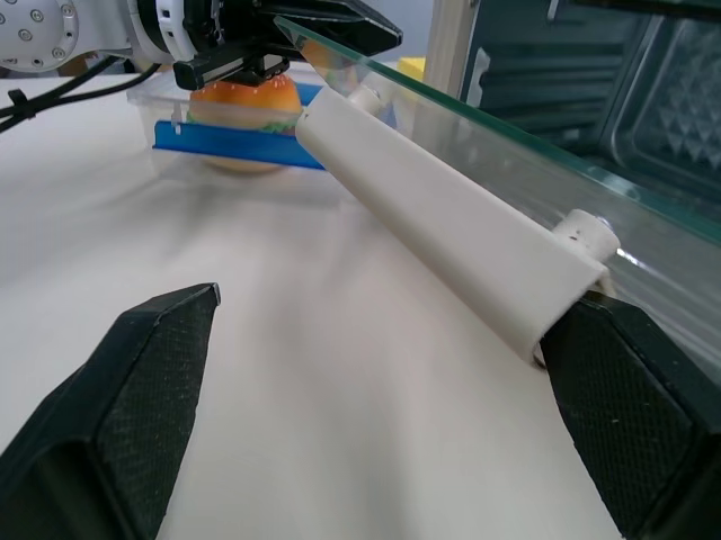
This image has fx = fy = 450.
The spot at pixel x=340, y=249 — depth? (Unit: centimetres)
30.8
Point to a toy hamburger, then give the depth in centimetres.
x=243, y=108, 31.8 cm
